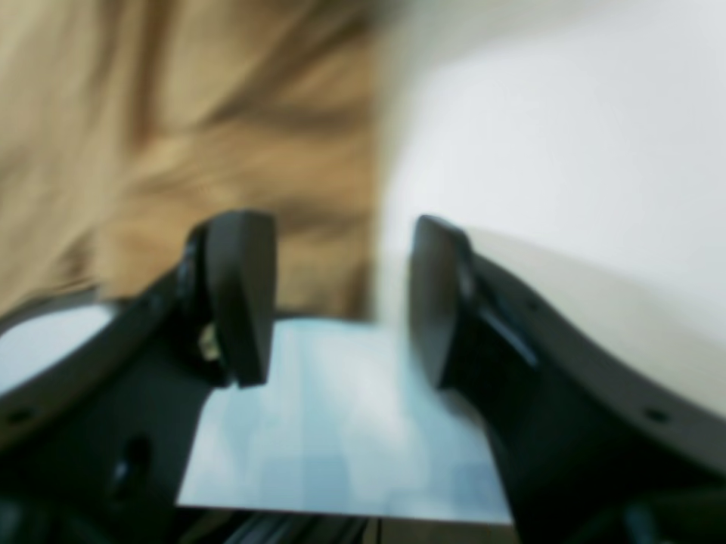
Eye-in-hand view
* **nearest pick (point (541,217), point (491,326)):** Point (491,326).
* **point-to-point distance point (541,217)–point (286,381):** 4 inches.
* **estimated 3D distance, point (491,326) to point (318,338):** 3 inches.
